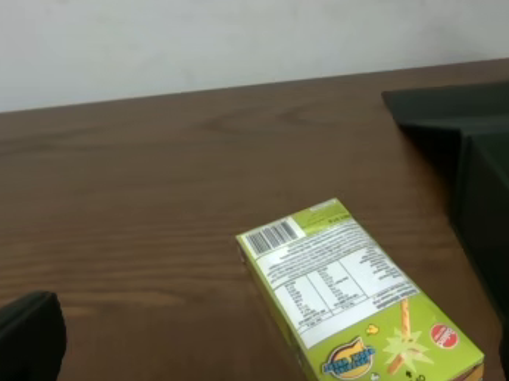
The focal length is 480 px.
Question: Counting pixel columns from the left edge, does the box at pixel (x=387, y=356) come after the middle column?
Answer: yes

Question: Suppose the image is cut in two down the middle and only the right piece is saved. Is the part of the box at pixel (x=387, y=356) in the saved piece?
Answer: yes

